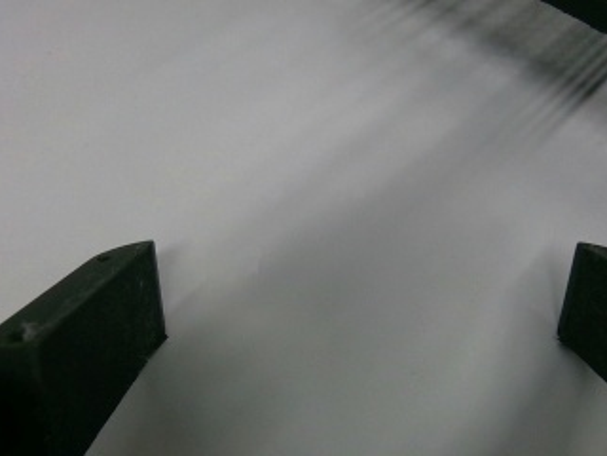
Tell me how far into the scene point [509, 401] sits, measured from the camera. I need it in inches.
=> 4.6
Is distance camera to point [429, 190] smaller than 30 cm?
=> yes
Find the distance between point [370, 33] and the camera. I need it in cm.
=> 18.4
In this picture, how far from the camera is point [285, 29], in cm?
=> 18.4
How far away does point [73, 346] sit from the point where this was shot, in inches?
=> 2.5
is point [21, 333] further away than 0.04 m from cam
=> yes
